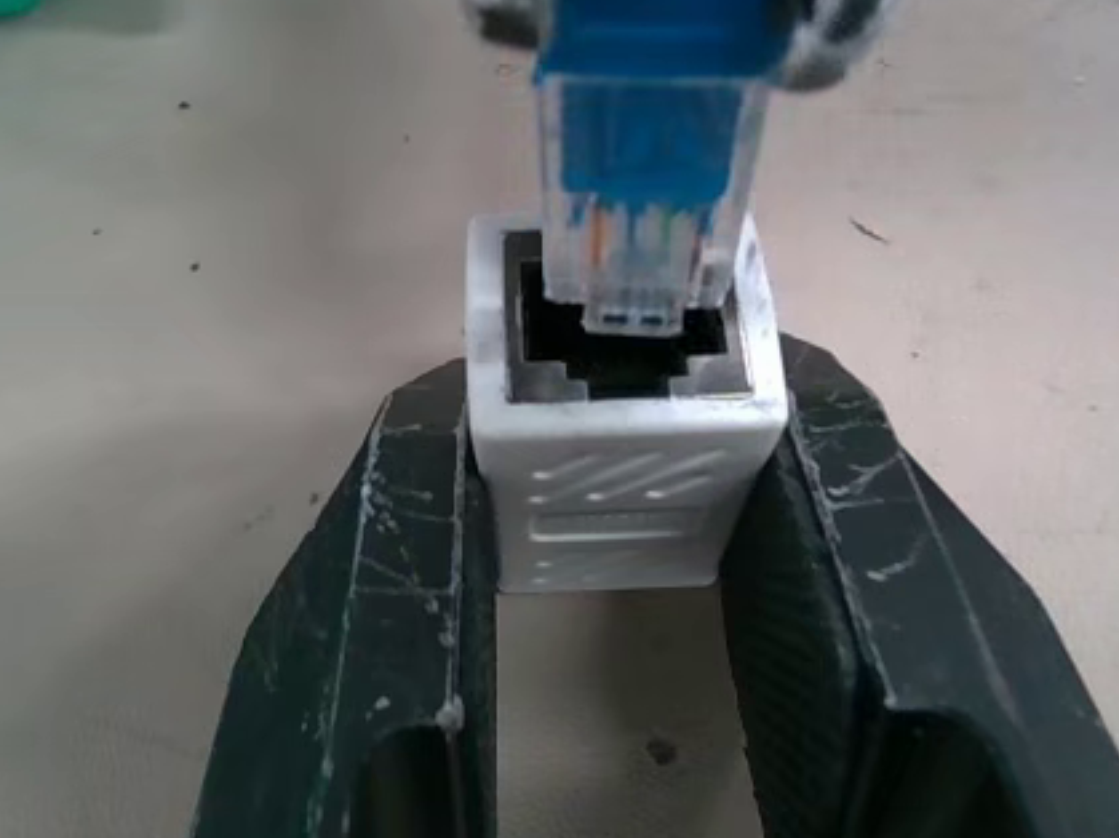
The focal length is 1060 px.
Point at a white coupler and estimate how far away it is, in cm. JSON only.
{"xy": [620, 452], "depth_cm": 7.2}
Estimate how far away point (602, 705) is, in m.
0.086
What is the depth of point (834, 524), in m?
0.066
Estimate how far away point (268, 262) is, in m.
0.109
